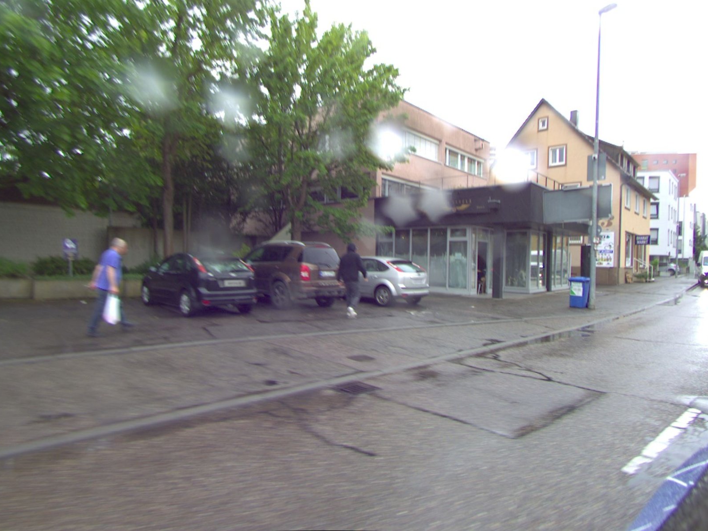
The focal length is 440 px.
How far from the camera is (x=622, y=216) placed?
29308mm

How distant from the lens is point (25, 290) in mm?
11538

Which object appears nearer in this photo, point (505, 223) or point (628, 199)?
point (505, 223)

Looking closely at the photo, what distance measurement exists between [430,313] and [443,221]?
314 inches

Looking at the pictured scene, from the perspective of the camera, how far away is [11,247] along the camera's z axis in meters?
15.9

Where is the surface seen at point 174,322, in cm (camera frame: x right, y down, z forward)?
(-379, 116, 908)

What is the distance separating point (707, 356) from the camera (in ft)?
25.7

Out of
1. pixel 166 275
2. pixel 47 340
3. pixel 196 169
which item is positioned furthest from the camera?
pixel 196 169

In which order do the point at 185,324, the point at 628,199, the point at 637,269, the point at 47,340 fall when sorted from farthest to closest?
1. the point at 637,269
2. the point at 628,199
3. the point at 185,324
4. the point at 47,340

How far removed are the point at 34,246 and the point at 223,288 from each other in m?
11.7

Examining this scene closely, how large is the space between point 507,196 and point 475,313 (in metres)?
6.64

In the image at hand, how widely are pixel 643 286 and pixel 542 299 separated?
14038mm

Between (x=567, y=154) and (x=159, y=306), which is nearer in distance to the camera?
(x=159, y=306)

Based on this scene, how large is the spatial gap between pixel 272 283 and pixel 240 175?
40.1 feet

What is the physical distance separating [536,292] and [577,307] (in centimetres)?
564

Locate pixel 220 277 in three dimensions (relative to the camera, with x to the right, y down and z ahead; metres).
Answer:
(-3.05, 0.27, 9.88)

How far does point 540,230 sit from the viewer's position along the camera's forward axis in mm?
21617

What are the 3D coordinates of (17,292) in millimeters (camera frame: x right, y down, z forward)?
(-9107, 707, 11395)

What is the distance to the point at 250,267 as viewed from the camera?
10.7 metres

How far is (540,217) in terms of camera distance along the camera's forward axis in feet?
57.1

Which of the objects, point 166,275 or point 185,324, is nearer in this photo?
point 185,324

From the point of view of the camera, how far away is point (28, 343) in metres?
6.78

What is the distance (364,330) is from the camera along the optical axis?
9376mm
